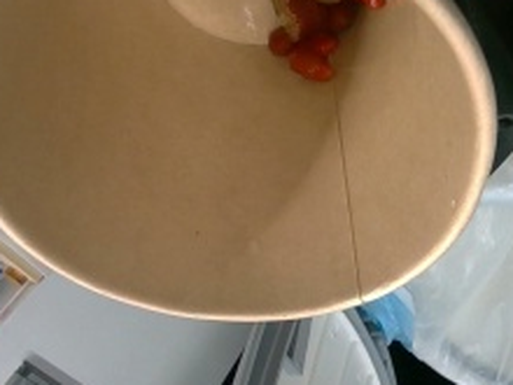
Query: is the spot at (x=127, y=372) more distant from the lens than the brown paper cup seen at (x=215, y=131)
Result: yes
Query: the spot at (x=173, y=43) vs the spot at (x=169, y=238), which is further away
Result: spot at (x=173, y=43)
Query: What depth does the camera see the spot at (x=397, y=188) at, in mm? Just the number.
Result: 92
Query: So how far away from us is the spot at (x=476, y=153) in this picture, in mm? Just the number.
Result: 68
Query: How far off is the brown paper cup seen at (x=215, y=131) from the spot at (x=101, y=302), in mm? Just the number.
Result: 1458
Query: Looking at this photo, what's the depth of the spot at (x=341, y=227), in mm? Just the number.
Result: 104
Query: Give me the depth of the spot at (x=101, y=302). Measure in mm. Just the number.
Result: 1485
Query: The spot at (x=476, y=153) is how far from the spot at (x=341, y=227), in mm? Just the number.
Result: 40
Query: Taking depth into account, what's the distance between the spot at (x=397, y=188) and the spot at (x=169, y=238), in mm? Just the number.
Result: 48
